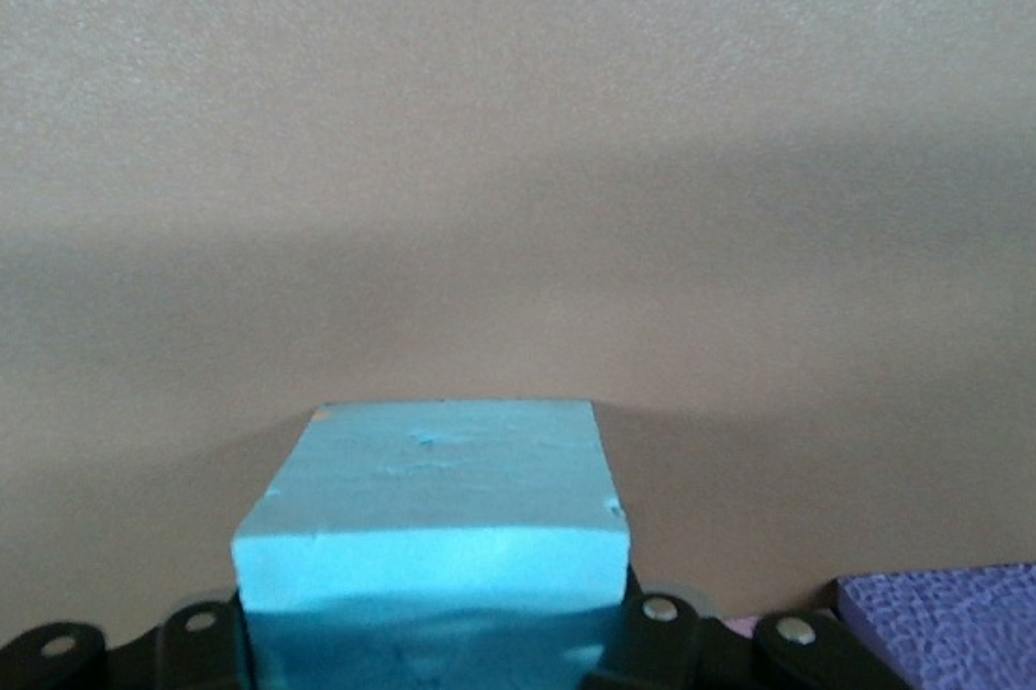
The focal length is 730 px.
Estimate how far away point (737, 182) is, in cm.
15.6
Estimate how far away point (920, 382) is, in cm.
16.7
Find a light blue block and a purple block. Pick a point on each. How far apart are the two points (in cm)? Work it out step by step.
Light blue block: pixel (432, 550), depth ≈ 10.7 cm
Purple block: pixel (990, 640), depth ≈ 15.5 cm
Gap in the image plane ≈ 12.2 cm
Depth gap = 15.5 - 10.7 = 4.8 cm
Total distance = sqrt(gap in the image plane^2 + depth gap^2) = sqrt(12.2^2 + 4.8^2) = 13.1 cm
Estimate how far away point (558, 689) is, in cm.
11.3
